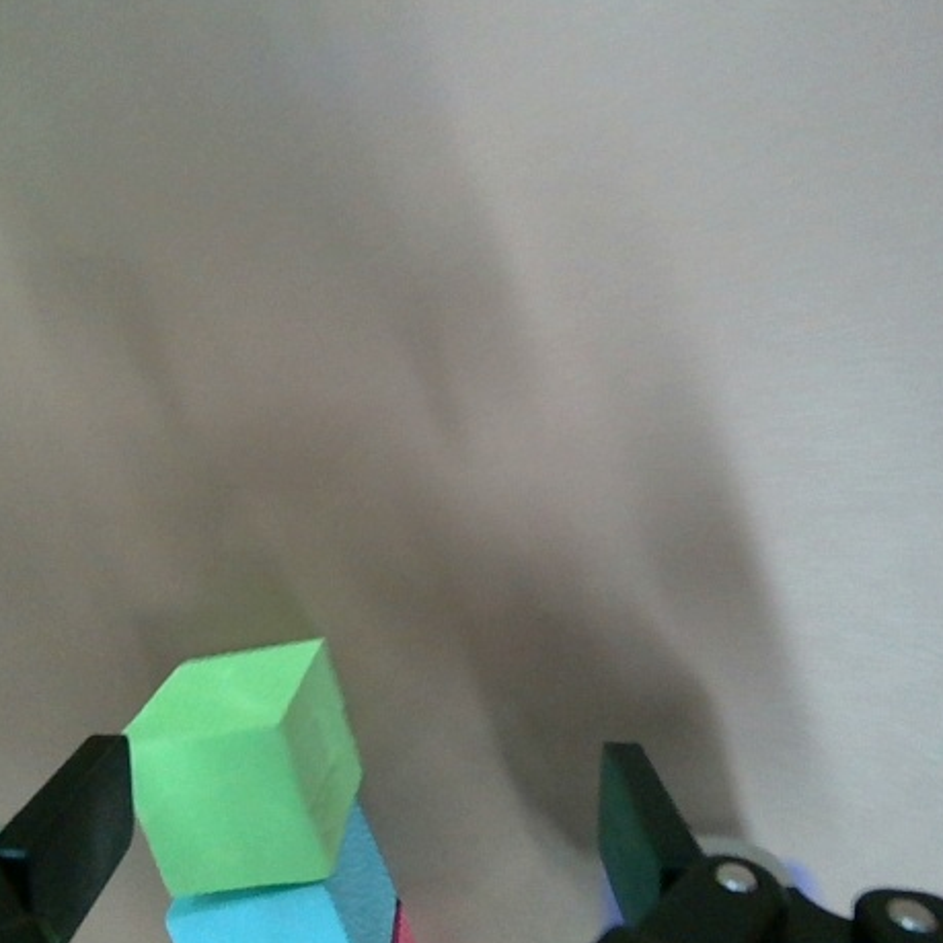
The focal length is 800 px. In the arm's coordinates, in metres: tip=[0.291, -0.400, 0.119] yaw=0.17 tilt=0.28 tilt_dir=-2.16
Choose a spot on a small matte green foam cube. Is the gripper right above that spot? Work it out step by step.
Small matte green foam cube: pixel (243, 748)
Spot straight below the gripper: (456, 554)
Offset right in the image ≈ -0.050 m
Offset up in the image ≈ -0.031 m
Image right, in the arm's axes = (cos(yaw), sin(yaw)) = (cos(0.17), sin(0.17)) = (0.986, 0.169)
Image up, in the arm's axes = (-sin(yaw), cos(yaw)) = (-0.169, 0.986)
Move = offset right · image right + offset up · image up = -0.050 · (0.986, 0.169) + (-0.031) · (-0.169, 0.986) = (-0.044, -0.039) m
Target = tip + move = (0.291, -0.400) + (-0.044, -0.039) = (0.247, -0.439) m
Length of the move = √((-0.044)² + (-0.039)²) = 0.059 m
Lined up (within 0.02 m)? 0.059 ≥ 0.02, so no
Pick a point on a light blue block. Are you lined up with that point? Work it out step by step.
Light blue block: pixel (331, 923)
Spot straight below the gripper: (456, 554)
Offset right in the image ≈ -0.026 m
Offset up in the image ≈ -0.088 m
Image right, in the arm's axes = (cos(yaw), sin(yaw)) = (cos(0.17), sin(0.17)) = (0.986, 0.169)
Image up, in the arm's axes = (-sin(yaw), cos(yaw)) = (-0.169, 0.986)
Move = offset right · image right + offset up · image up = -0.026 · (0.986, 0.169) + (-0.088) · (-0.169, 0.986) = (-0.011, -0.091) m
Target = tip + move = (0.291, -0.400) + (-0.011, -0.091) = (0.280, -0.491) m
Length of the move = √((-0.011)² + (-0.091)²) = 0.092 m
Lined up (within 0.02 m)? 0.092 ≥ 0.02, so no
